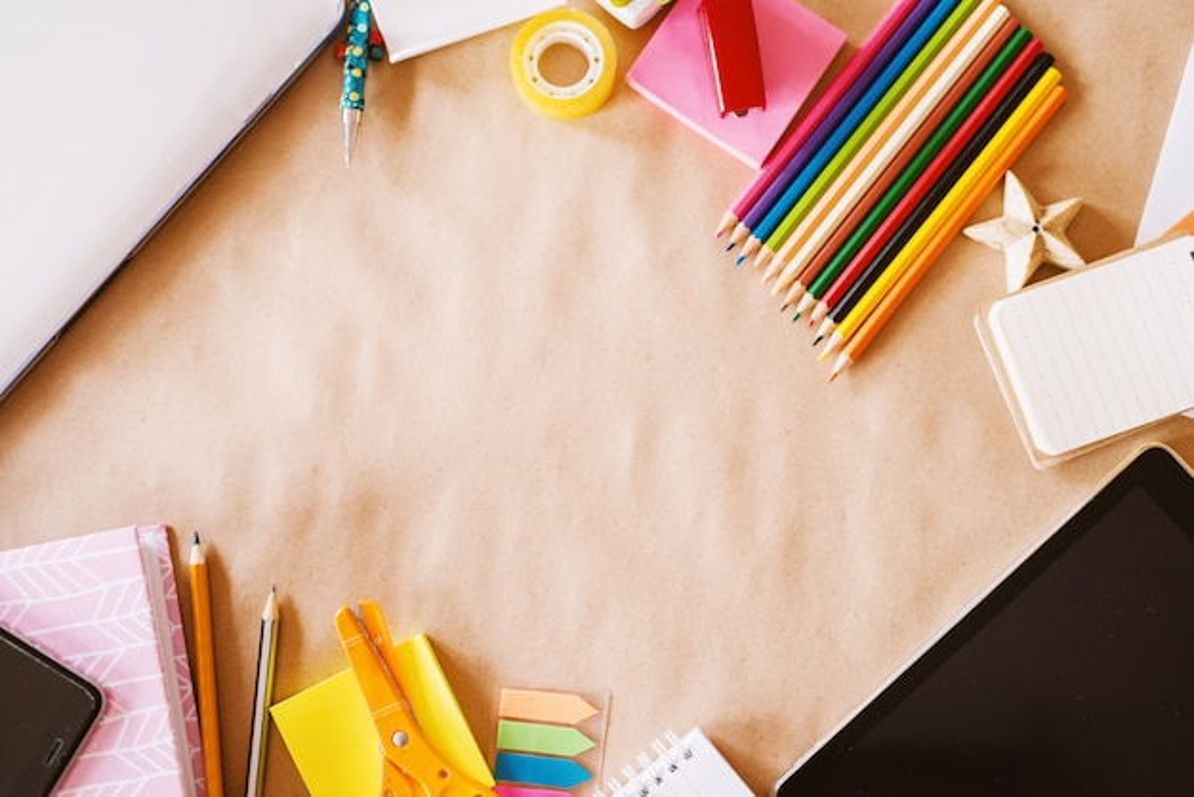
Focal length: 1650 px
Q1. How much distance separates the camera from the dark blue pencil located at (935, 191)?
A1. roughly 77.1 centimeters

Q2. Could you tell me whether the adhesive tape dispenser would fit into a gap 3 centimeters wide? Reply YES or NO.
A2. NO

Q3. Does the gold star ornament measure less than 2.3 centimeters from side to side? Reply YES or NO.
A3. NO

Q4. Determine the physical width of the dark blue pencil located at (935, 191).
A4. roughly 0.6 centimeters

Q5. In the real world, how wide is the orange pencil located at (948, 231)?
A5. roughly 0.6 centimeters

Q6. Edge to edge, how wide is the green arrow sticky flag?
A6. roughly 1.3 centimeters

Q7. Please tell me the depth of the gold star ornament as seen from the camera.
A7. roughly 76.4 centimeters

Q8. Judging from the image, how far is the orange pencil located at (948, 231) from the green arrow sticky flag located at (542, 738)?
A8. roughly 30.3 centimeters

